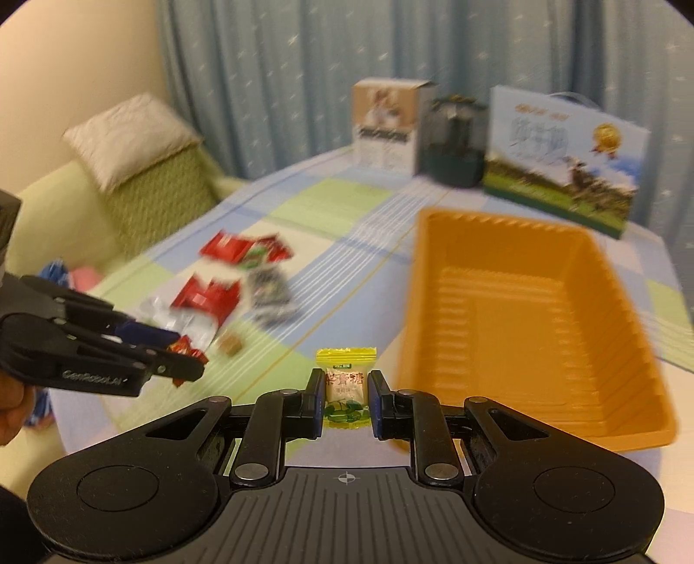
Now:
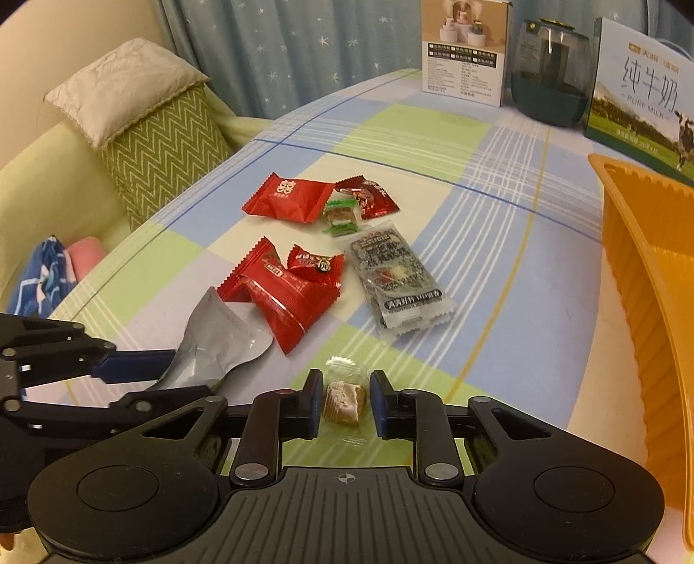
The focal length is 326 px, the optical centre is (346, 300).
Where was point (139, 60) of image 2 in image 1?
[144, 116]
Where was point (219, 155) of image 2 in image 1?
[205, 210]
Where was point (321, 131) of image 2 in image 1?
[266, 200]
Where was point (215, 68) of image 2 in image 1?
[209, 130]
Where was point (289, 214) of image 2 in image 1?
[224, 257]
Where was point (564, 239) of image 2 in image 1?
[407, 271]
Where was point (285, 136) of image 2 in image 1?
[243, 201]
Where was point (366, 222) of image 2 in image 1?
[268, 264]
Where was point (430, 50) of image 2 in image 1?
[360, 131]
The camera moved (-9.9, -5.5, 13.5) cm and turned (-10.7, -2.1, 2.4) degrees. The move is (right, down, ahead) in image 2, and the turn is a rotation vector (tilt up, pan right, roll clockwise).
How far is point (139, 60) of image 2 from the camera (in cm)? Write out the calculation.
In image 1: (144, 116)
Lens distortion: too large to triangulate
Depth by eye: about 64.9 cm
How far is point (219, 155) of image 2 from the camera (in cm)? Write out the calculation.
In image 1: (205, 210)
Lens distortion: too large to triangulate
Depth by eye: about 90.7 cm
